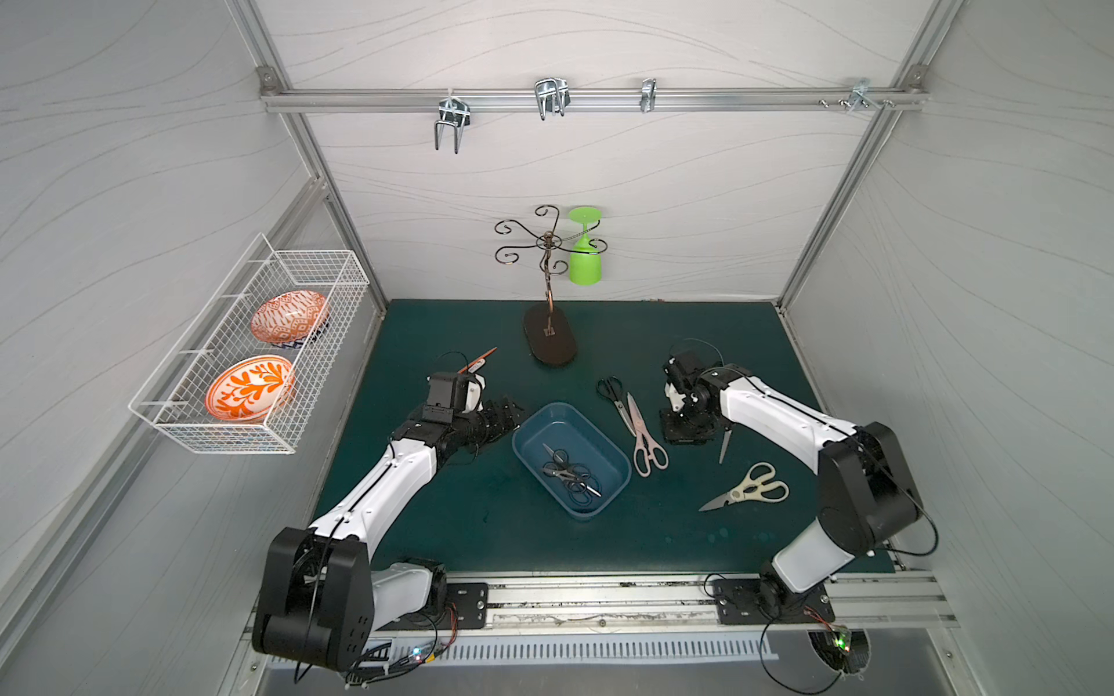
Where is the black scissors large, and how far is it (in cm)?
(609, 385), 104.8 cm
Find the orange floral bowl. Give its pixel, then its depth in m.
(248, 388), 0.645 m
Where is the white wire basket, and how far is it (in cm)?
(253, 374), 64.9 cm
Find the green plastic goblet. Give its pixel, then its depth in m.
(584, 260), 1.007 m
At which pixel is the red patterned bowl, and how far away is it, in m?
(286, 319), 0.739 m
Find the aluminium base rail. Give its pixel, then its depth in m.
(523, 604), 0.767 m
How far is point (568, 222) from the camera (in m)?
0.952
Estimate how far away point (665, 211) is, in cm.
105.2
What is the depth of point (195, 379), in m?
0.603
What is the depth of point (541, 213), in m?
0.969
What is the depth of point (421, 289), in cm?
122.2
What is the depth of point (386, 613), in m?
0.536
